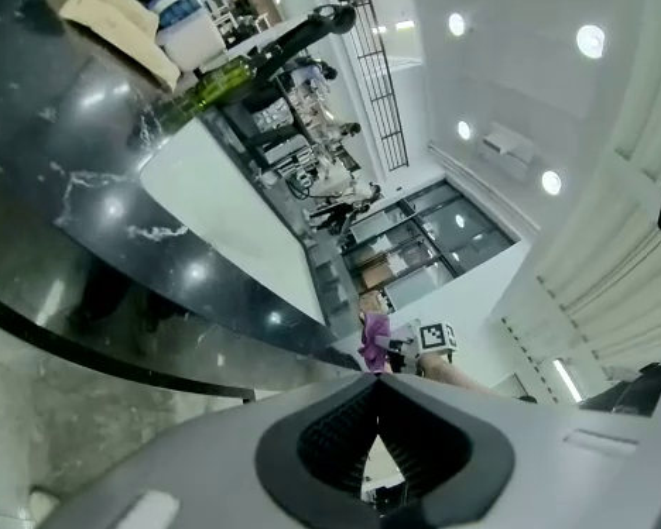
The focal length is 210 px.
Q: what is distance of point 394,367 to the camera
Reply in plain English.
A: 0.45 meters or so.
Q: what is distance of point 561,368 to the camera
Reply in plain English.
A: 1.48 meters or so.
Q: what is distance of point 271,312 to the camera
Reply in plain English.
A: 0.28 meters or so.
